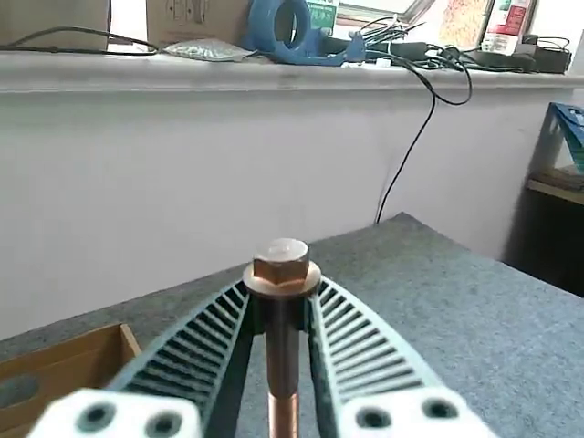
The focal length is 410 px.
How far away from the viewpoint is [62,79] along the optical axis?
0.335m

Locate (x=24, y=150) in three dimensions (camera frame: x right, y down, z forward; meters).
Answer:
(-0.219, -0.053, 0.347)

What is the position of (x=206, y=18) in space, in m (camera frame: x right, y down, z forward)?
(-0.087, -0.215, 0.458)

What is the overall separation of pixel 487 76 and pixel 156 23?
0.621 m

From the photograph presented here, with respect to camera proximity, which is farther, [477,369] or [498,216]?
[498,216]

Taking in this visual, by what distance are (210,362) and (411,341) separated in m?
0.417

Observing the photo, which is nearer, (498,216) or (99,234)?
(99,234)

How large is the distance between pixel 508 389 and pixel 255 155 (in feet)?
1.225

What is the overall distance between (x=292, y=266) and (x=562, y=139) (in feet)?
4.280

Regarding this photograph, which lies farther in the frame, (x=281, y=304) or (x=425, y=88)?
(x=425, y=88)

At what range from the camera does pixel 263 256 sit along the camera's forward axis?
11.2 cm

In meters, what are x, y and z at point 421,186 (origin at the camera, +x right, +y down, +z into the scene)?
(0.263, -0.051, 0.802)

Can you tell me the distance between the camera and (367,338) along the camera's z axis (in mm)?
93

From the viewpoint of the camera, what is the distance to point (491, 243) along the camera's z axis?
3.722 feet

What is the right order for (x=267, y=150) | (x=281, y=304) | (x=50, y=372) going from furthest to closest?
(x=267, y=150) > (x=50, y=372) > (x=281, y=304)

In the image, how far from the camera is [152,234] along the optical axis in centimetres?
46.2

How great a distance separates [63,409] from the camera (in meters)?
0.073

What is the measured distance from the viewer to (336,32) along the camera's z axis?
0.591m

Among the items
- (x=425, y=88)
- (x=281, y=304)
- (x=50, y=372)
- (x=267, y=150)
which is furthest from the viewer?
(x=425, y=88)

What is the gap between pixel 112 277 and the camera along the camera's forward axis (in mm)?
448

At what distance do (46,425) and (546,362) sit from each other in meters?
0.521

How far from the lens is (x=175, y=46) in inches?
16.69

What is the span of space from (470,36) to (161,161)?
84.1cm
